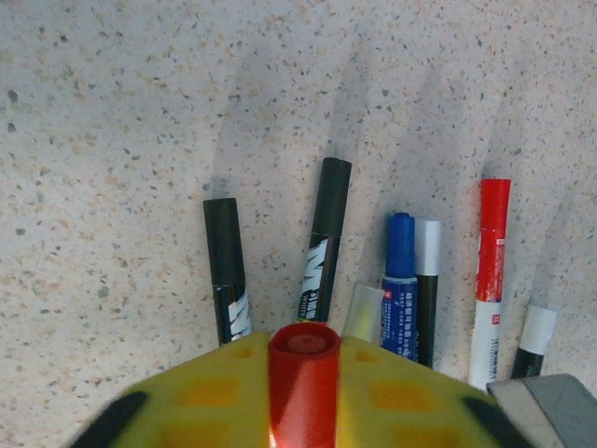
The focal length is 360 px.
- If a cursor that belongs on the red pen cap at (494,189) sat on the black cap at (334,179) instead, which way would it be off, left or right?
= left
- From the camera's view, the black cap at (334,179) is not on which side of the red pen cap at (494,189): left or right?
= right
